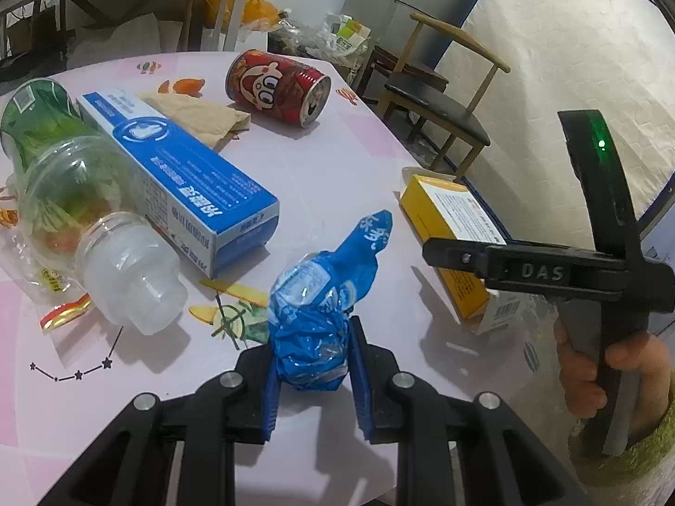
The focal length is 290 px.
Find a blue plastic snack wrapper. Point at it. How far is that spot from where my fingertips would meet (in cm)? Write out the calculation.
Where the fingertips would meet: at (311, 331), depth ≈ 13.1 cm
Blue plastic snack wrapper: at (312, 296), depth ≈ 10.9 cm
Ahead = object depth - fingertip depth = 10.9 - 13.1 = -2.2 cm
Right of the fingertips ≈ 0.0 cm
Down from the fingertips ≈ -2.0 cm
Straight-line distance = sqrt(ahead^2 + right^2 + down^2) = sqrt((-2.2)^2 + 0.0^2 + (-2.0)^2) = 3.0 cm
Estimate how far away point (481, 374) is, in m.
0.154
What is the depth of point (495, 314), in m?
0.160
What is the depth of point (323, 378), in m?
0.102
